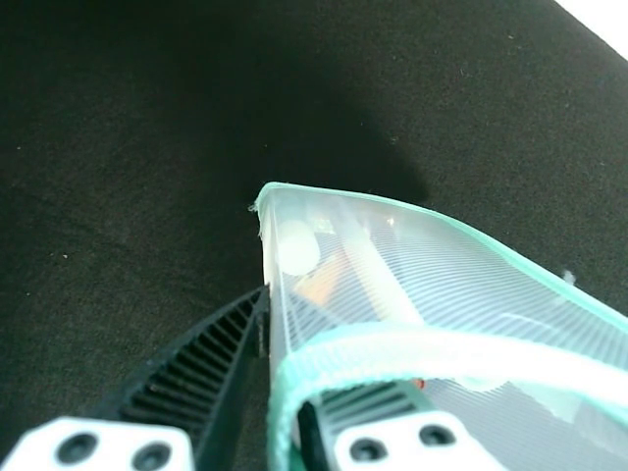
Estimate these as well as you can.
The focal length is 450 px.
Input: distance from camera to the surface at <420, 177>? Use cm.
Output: The camera is 23.9 cm from the surface at <420, 177>.
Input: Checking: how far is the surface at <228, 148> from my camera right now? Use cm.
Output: The camera is 22.2 cm from the surface at <228, 148>.
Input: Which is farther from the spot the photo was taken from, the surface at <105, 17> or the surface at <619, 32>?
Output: The farther one is the surface at <619, 32>.
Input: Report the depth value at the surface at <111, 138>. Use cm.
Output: It's 21.4 cm away.
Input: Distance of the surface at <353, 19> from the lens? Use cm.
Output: Roughly 21.9 cm from the viewpoint.
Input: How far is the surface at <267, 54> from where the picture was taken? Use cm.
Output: Its depth is about 21.6 cm.
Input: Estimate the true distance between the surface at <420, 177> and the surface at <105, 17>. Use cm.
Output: Around 17.1 cm.
